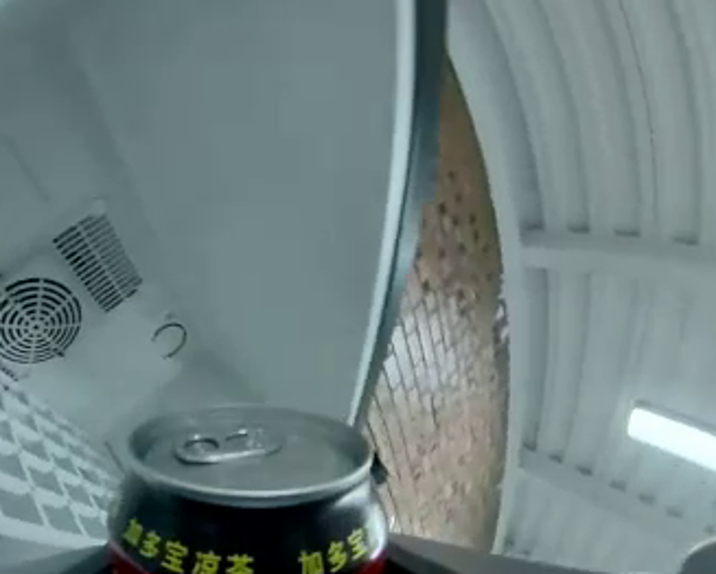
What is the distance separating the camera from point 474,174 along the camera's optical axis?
132.9cm

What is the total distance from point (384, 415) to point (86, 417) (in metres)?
0.931

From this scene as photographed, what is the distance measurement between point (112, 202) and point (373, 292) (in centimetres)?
22.0

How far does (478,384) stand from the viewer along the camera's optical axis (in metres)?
1.528

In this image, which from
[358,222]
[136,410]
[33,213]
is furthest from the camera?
[136,410]

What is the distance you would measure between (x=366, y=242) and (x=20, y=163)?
23.3 cm

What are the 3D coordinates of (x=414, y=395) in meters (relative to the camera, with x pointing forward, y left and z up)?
(1.161, -0.212, -0.368)

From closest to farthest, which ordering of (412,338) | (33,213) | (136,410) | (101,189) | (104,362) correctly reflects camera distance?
(33,213)
(101,189)
(104,362)
(136,410)
(412,338)

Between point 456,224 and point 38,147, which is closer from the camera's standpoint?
point 38,147

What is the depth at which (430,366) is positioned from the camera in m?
1.206

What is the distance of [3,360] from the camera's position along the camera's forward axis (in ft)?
0.522

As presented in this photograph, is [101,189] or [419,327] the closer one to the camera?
[101,189]

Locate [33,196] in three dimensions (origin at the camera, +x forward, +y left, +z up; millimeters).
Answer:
(164, 216, 83)

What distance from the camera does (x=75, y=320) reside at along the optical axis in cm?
21.6

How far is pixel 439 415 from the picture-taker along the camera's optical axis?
4.292 ft

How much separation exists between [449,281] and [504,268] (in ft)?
1.518

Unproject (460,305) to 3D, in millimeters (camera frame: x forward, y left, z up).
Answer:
(1315, -388, -61)

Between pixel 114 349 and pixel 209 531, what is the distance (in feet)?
0.975

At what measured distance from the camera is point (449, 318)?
49.88 inches

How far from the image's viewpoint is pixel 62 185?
0.595 ft

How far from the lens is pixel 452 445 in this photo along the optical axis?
1444 mm
